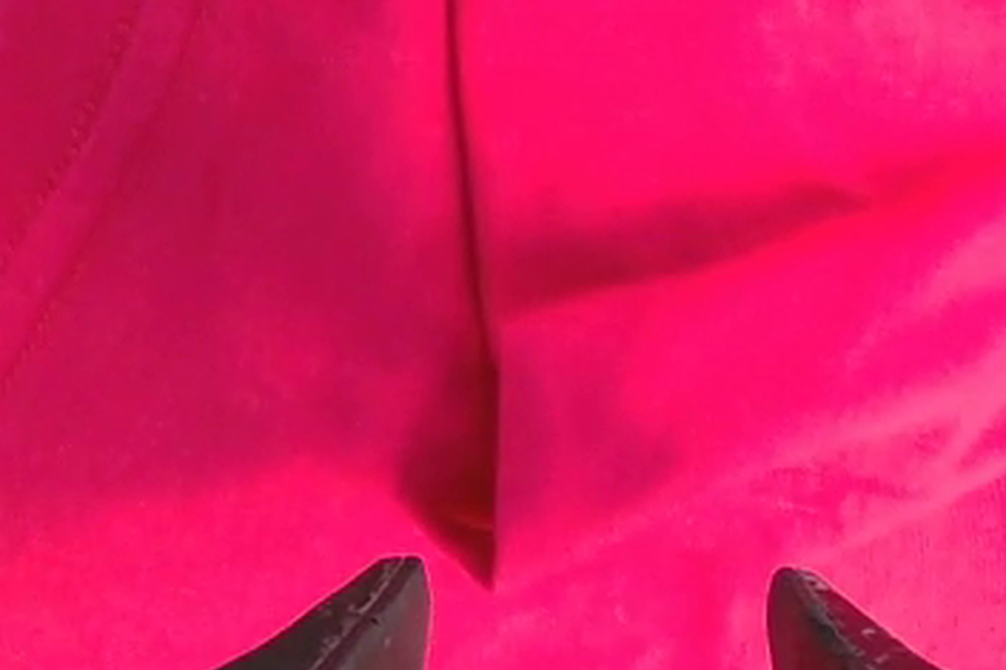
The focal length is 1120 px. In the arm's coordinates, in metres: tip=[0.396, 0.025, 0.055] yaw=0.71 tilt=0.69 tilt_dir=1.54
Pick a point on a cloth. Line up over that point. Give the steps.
Cloth: at (616, 189)
Spot straight below the gripper: (506, 518)
Gap right in the picture ≈ 0.022 m
Gap up in the picture ≈ 0.048 m
Picture right, in the arm's axes = (cos(yaw), sin(yaw)) = (cos(0.71), sin(0.71)) = (0.758, 0.652)
Picture up, in the arm's axes = (-sin(yaw), cos(yaw)) = (-0.652, 0.758)
Move = gap right × picture right + gap up × picture up = 0.022 × (0.758, 0.652) + 0.048 × (-0.652, 0.758) = (-0.015, 0.051) m
Target = tip + move = (0.396, 0.025) + (-0.015, 0.051) = (0.381, 0.076) m
Distance to move = √((-0.015)² + 0.051²) = 0.053 m
Already lined up (within 0.02 m)? 0.053 ≥ 0.02, so no
